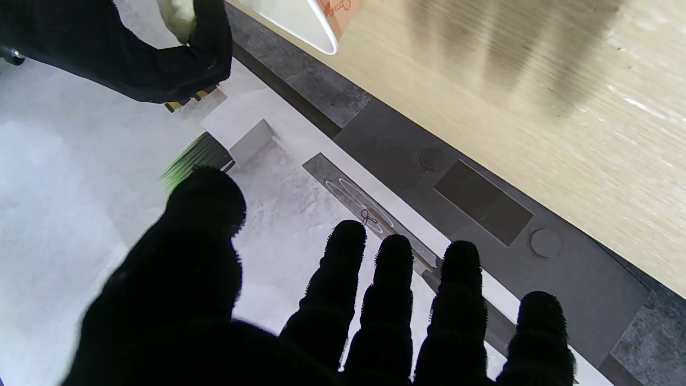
Tell me if the spot at (84, 146) is beyond 0.4 m from the camera.
Answer: yes
What's the distance to the spot at (519, 252) from the camera position (metres)? Digits only.
Answer: 0.37
Is the distance from the camera to the spot at (472, 83) greater than the distance to the spot at (132, 146)?
Answer: no
